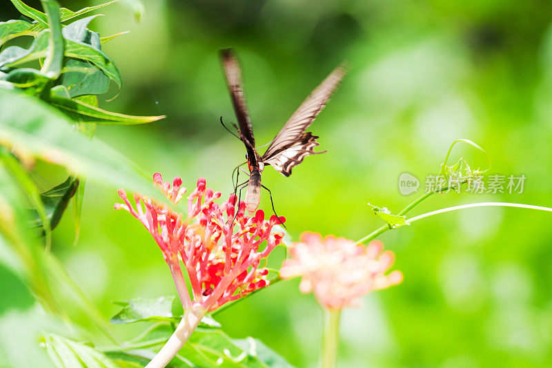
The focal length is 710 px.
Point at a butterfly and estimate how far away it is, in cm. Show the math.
Position in the image: (285, 138)
Endpoints: (252, 214), (340, 65)
Size in pixels = sqrt((340 - 252)^2 + (214 - 65)^2) = 173 px
Physical size: about 6.0 cm
Distance from the camera = focal length * physical size / size in pixels = 710 * 6.0 / 173 = 24.6 cm
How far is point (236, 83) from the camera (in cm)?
20.8
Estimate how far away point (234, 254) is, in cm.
20.0
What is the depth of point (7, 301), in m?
0.14
